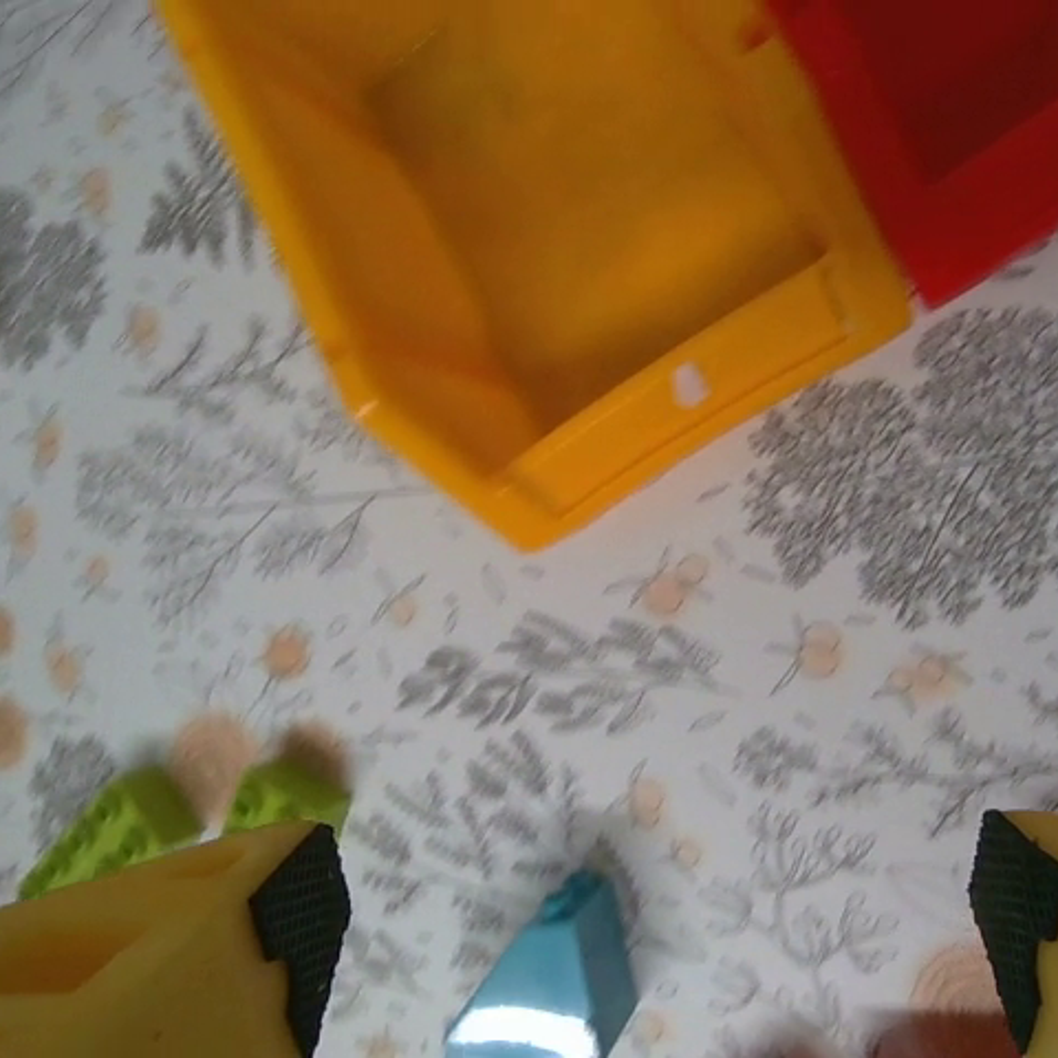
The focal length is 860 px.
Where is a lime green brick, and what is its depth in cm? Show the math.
Position in the image: (139, 816)
Opposite edges: (41, 860), (181, 797)
Size in pixels = sqrt((181 - 41)**2 + (860 - 797)**2) = 154 px
Physical size ~ 5.4 cm
Distance = focal length * physical size / size in pixels = 860 * 5.4 / 154 = 30.2 cm
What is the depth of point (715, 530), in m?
0.25
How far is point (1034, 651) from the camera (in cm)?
22.5
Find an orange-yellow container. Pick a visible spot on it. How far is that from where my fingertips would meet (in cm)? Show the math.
Where the fingertips would meet: at (658, 856), depth ~ 9.3 cm
Orange-yellow container: at (569, 225), depth ~ 26.1 cm
Ahead = object depth - fingertip depth = 26.1 - 9.3 = 16.8 cm
Right of the fingertips ~ -2.5 cm
Down from the fingertips ~ -12.7 cm
Distance = sqrt(ahead**2 + right**2 + down**2) = sqrt(16.8**2 + (-2.5)**2 + (-12.7)**2) = 21.2 cm
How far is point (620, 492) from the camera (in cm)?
22.9
